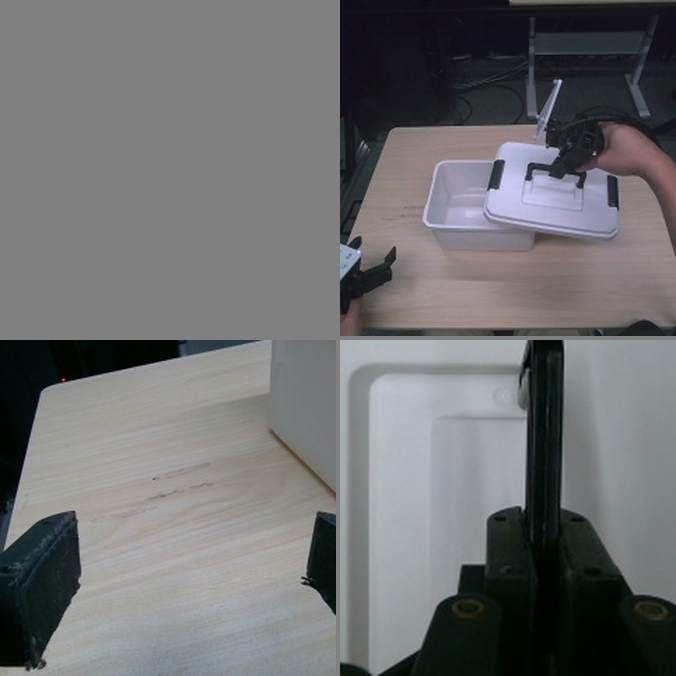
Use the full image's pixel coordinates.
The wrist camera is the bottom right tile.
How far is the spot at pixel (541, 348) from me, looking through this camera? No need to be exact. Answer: Somewhere near 3 inches.
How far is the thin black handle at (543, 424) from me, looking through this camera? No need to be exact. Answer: Somewhere near 3 inches.
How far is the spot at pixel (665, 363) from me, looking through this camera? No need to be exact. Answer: Somewhere near 5 inches.
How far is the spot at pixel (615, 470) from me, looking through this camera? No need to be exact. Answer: Somewhere near 5 inches.
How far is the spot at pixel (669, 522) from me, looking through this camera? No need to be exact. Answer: Somewhere near 5 inches.
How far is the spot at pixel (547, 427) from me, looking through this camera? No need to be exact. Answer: Somewhere near 3 inches.
